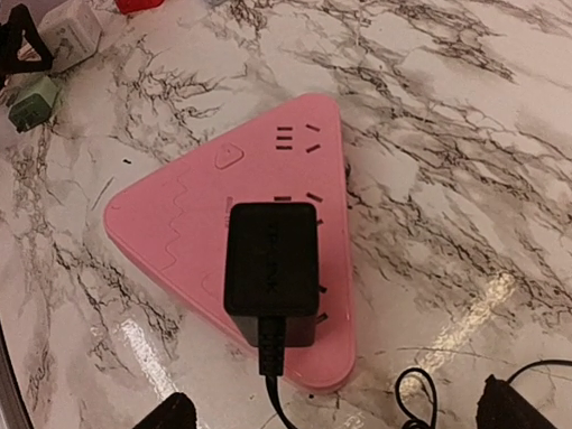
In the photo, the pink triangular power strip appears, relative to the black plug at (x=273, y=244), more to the left.
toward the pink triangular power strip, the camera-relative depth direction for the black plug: farther
